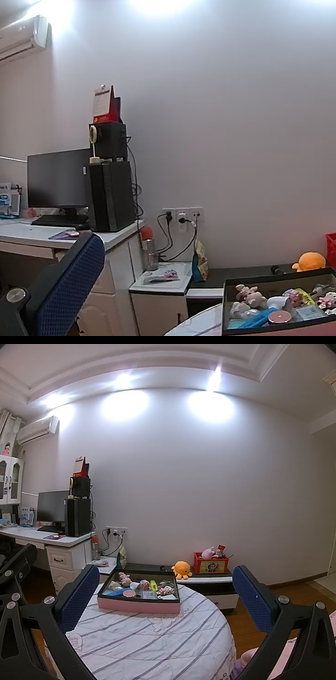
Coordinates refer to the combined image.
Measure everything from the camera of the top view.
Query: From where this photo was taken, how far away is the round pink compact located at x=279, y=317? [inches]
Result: 17.0 inches
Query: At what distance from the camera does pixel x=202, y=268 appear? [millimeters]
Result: 1473 millimeters
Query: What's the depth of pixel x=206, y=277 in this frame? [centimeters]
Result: 148.2 centimeters
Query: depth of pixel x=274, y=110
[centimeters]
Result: 152.5 centimeters
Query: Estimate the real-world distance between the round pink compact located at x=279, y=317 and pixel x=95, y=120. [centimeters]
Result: 136.7 centimeters
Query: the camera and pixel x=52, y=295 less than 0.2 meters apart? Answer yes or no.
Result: yes
